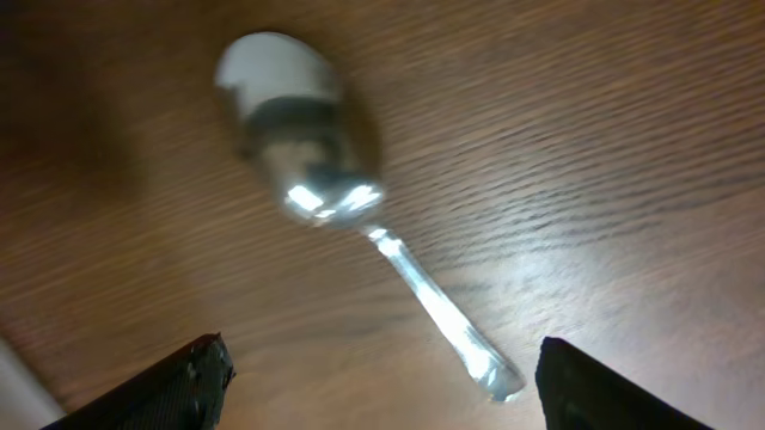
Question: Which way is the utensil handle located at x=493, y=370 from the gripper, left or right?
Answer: right

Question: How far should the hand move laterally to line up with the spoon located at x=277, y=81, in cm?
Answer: 3.2 cm to the left

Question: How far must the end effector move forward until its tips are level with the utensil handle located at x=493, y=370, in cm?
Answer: approx. 6.4 cm

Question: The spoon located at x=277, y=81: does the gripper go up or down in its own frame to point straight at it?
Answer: up

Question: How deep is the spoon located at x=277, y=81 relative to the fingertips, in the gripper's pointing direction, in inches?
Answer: approx. 2.2 in

